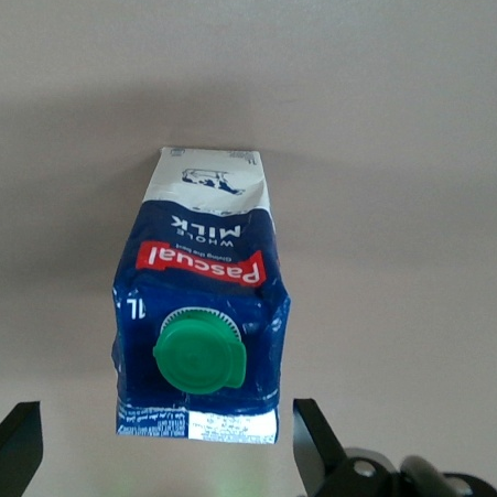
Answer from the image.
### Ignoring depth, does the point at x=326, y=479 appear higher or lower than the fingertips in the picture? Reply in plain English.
In the picture, the point at x=326, y=479 appears lower than the fingertips.

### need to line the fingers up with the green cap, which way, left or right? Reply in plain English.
My answer: right.

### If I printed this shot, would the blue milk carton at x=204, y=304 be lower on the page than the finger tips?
No.

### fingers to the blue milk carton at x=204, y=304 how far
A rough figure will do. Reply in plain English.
Around 0.04 m, I'd say.

